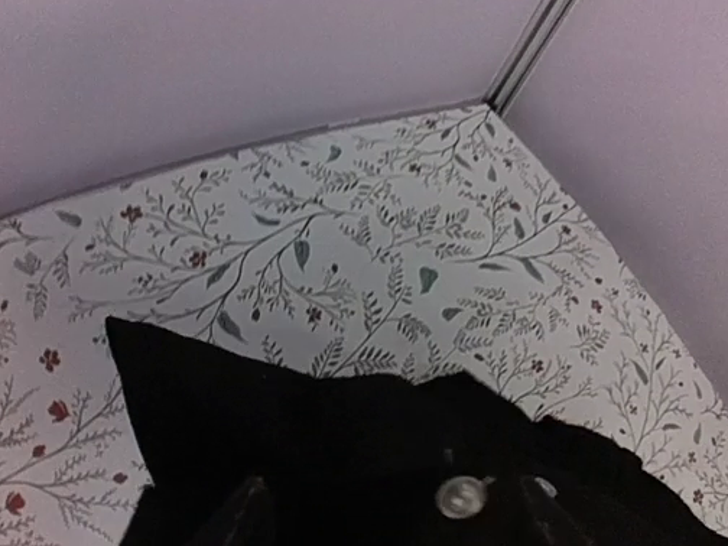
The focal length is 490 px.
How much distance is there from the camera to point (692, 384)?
0.488 metres

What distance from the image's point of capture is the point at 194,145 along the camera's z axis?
1.475ft

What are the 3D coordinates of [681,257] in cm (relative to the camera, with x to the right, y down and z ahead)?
(40.7, -1.6, 54.3)

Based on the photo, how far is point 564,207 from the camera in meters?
0.582

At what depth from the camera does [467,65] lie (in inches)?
23.33

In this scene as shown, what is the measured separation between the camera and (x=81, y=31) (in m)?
0.281

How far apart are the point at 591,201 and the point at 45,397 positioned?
0.667m

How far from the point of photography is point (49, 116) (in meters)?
0.320

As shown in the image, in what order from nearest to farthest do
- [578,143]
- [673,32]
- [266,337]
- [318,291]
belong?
[266,337] < [318,291] < [673,32] < [578,143]

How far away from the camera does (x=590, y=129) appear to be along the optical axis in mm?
595

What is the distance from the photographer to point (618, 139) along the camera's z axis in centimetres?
56.5

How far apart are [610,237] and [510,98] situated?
0.252m

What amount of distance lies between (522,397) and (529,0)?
0.482 m

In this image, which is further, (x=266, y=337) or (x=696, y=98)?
(x=696, y=98)

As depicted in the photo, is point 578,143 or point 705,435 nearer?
point 705,435

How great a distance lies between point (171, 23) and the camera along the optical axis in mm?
322

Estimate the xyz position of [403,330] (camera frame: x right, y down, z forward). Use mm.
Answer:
(34, 49, 417)

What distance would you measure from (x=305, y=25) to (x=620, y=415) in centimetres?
48.1

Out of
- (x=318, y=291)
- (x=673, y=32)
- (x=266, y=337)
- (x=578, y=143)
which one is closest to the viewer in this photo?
(x=266, y=337)

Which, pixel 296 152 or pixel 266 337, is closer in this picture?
pixel 266 337

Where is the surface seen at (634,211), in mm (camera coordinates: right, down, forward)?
(358, -79, 581)

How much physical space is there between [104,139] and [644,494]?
58.2 centimetres

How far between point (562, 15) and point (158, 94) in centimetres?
51.4
